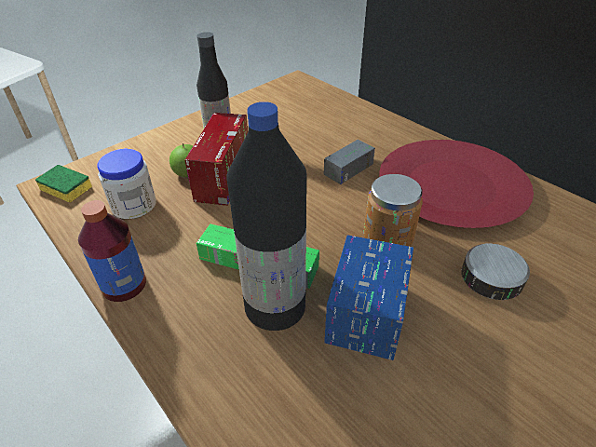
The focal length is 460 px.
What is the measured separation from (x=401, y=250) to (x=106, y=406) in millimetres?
988

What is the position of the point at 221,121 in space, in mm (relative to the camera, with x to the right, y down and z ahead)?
(-146, -193, 856)

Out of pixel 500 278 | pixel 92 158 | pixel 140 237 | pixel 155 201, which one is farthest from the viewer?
pixel 92 158

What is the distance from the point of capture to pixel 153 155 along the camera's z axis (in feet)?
3.095

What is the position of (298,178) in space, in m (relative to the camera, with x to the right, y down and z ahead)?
(0.000, -0.047, 0.479)

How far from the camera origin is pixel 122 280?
63.3cm

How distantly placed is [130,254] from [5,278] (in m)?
1.210

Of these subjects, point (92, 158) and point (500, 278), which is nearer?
point (500, 278)

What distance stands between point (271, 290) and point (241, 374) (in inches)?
4.58

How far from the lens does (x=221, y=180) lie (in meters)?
0.780

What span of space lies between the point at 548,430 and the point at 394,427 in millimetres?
169

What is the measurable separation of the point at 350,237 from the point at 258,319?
170mm

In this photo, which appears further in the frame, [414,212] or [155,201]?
[155,201]

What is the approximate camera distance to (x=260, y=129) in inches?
17.47

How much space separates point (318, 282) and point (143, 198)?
0.337 meters

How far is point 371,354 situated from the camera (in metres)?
0.595

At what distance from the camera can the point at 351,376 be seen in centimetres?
57.4

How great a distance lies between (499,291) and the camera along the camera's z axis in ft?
2.121

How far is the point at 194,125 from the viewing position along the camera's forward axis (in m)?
1.031

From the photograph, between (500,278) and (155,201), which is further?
(155,201)

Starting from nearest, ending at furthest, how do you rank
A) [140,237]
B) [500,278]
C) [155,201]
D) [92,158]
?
[500,278], [140,237], [155,201], [92,158]

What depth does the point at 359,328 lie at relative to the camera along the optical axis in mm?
565

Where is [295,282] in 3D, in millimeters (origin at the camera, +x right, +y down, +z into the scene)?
(-3, 74, 573)
